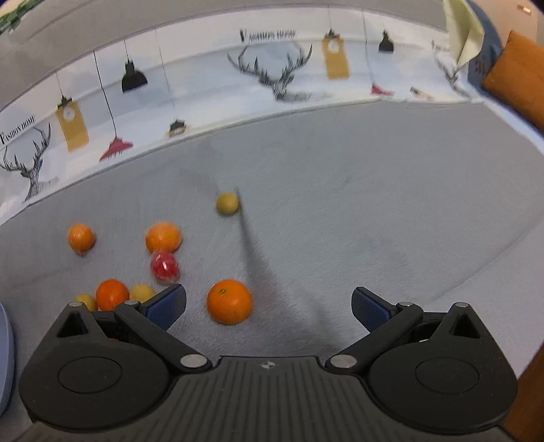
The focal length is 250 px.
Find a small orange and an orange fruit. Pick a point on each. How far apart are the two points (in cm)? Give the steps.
Small orange: at (82, 238), depth ≈ 25.7 cm
Orange fruit: at (229, 301), depth ≈ 19.3 cm
Offset across the image ≈ 21.0 cm
Depth offset = 25.7 − 19.3 = 6.4 cm
Straight-line distance = √(offset across the image² + depth offset²) = √(21.0² + 6.4²) = 22.0 cm
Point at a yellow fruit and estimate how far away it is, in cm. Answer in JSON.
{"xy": [140, 292], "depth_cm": 20.9}
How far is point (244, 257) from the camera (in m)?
0.245
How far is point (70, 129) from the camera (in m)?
0.395
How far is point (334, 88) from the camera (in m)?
0.509
